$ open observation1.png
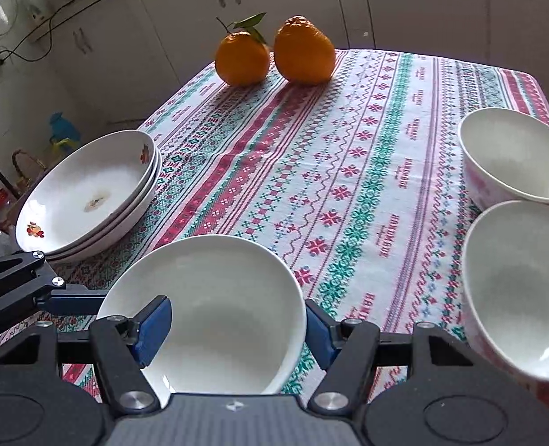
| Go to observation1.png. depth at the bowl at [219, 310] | 16.8 cm |
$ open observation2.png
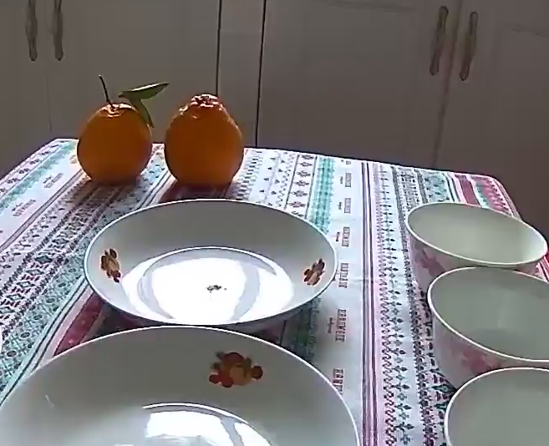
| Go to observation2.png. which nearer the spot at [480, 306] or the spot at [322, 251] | The spot at [480, 306] |
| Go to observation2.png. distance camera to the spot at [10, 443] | 27.6 cm |
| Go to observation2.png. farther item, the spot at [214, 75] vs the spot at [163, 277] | The spot at [214, 75] |
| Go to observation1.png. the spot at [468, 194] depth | 24.2 cm |
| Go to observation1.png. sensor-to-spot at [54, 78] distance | 144.6 cm |
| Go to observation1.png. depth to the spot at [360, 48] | 94.8 cm |
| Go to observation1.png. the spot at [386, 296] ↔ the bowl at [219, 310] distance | 10.9 cm |
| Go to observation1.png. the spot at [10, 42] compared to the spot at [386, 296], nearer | The spot at [386, 296] |
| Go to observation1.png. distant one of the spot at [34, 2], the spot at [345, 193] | The spot at [34, 2] |
